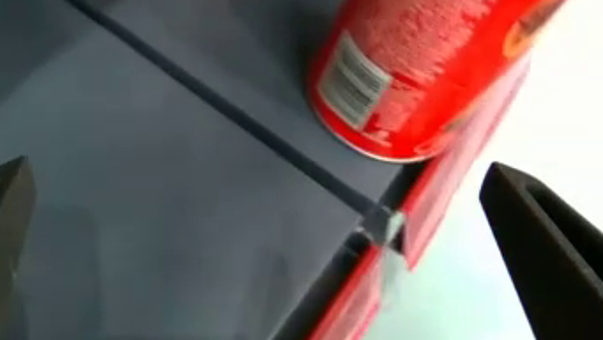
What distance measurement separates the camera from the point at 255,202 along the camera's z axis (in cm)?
21.6

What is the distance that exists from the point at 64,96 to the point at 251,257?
0.315 feet

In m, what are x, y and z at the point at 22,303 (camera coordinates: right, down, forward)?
(-0.090, 0.043, 0.175)

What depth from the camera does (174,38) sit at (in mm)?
245

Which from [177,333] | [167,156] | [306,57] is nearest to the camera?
[177,333]

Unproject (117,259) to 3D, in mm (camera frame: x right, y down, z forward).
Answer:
(-63, 31, 191)

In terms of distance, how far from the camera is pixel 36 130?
0.21m

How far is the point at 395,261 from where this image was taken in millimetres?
240

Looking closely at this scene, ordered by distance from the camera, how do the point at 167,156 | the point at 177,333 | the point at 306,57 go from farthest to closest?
1. the point at 306,57
2. the point at 167,156
3. the point at 177,333

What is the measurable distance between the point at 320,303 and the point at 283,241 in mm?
25

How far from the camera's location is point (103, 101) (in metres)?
0.22

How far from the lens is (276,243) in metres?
0.21

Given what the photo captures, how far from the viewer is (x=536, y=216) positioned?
0.11 meters

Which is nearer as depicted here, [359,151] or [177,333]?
[177,333]

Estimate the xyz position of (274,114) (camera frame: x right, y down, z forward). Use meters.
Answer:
(-0.011, -0.022, 0.238)

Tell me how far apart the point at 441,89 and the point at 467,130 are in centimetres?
6.1

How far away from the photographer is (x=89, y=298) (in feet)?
0.60

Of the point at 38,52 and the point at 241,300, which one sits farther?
the point at 38,52

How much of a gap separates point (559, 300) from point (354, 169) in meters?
0.13

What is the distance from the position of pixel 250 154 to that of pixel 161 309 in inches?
2.74

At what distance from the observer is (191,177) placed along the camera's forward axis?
0.21m

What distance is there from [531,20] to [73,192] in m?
0.16

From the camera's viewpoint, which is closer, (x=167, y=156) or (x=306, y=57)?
(x=167, y=156)
